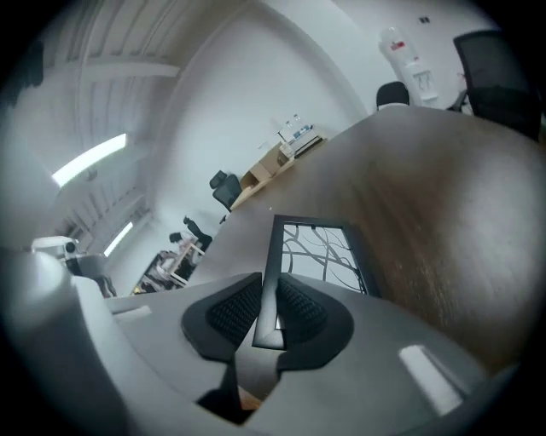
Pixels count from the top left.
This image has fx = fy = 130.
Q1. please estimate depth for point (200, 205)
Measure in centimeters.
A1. about 225.5 centimeters

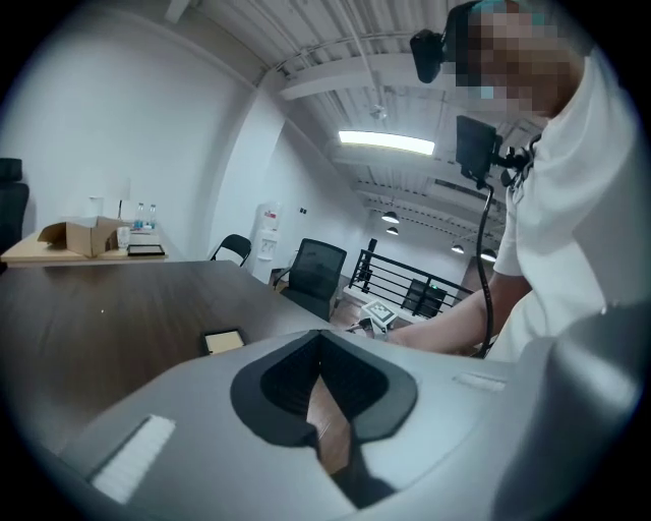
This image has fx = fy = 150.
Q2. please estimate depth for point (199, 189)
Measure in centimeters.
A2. about 118.7 centimeters

